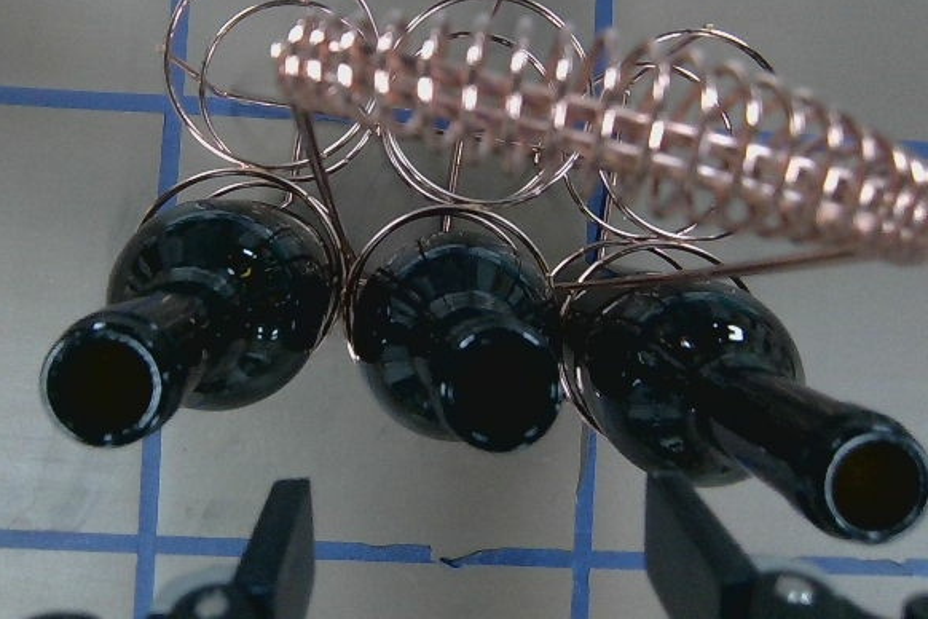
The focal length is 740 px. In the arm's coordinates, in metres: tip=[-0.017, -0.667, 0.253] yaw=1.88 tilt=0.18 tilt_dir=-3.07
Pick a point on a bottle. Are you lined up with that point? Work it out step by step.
Bottle: at (224, 287)
Where the gripper would land: (447, 431)
Gap right in the image ≈ -0.065 m
Gap up in the image ≈ 0.048 m
Image right, in the arm's axes = (cos(yaw), sin(yaw)) = (cos(1.88), sin(1.88)) = (-0.304, 0.953)
Image up, in the arm's axes = (-sin(yaw), cos(yaw)) = (-0.953, -0.304)
Move = gap right · image right + gap up · image up = -0.065 · (-0.304, 0.953) + 0.048 · (-0.953, -0.304) = (-0.026, -0.077) m
Goal = tip + move = (-0.017, -0.667) + (-0.026, -0.077) = (-0.043, -0.744) m
Length of the move = √((-0.026)² + (-0.077)²) = 0.081 m
Lined up (within 0.02 m)? 0.081 ≥ 0.02, so no
